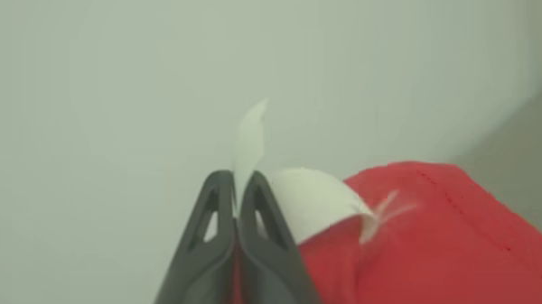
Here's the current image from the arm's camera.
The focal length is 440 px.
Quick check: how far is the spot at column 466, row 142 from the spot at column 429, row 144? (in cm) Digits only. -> 12.0
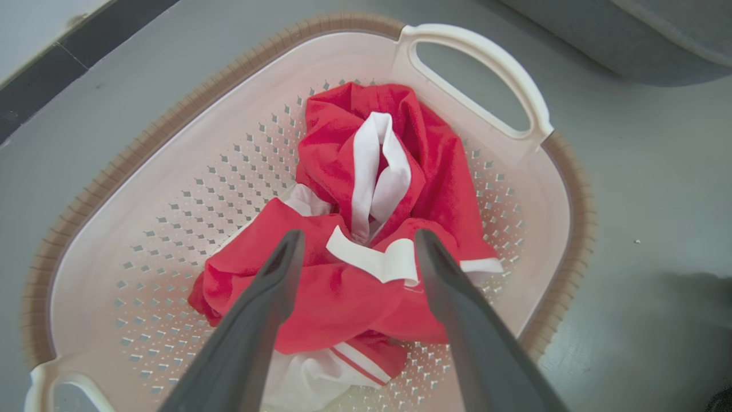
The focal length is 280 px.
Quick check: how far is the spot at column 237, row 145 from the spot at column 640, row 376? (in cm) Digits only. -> 38.6
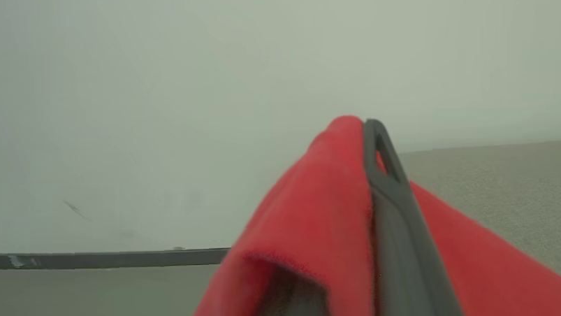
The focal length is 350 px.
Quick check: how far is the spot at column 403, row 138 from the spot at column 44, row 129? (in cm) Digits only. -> 64.5
